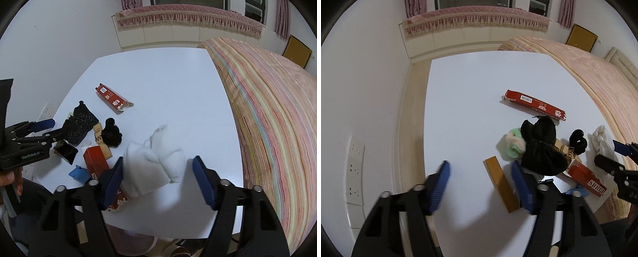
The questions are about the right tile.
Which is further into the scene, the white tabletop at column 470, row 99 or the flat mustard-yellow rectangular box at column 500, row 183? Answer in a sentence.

Out of the white tabletop at column 470, row 99 and the flat mustard-yellow rectangular box at column 500, row 183, the one further from the camera is the white tabletop.

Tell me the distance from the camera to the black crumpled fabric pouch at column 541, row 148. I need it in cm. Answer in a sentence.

The z-distance from the camera to the black crumpled fabric pouch at column 541, row 148 is 10.2 cm.

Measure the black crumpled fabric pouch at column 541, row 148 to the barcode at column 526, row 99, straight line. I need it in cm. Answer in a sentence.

A string stretched from the black crumpled fabric pouch at column 541, row 148 to the barcode at column 526, row 99 would measure 7.9 cm.

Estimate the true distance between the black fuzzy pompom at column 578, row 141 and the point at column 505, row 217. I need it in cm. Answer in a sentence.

As the crow flies, the black fuzzy pompom at column 578, row 141 to the point at column 505, row 217 is 12.3 cm.

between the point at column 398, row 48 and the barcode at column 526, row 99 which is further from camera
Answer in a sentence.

Between the point at column 398, row 48 and the barcode at column 526, row 99, the greater distance from the camera belongs to the point at column 398, row 48.

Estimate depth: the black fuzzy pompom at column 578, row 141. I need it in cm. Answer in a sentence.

The black fuzzy pompom at column 578, row 141 appears at a camera distance of 11.6 cm.

